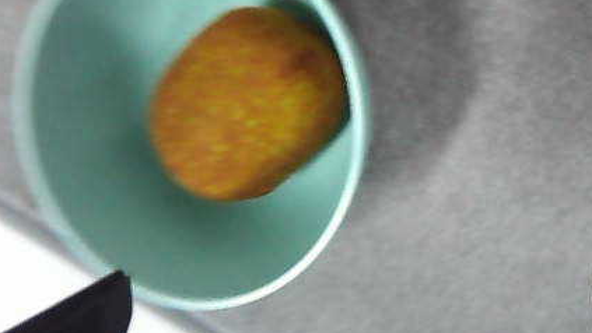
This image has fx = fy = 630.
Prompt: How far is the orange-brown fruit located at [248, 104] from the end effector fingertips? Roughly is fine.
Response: About 9 cm

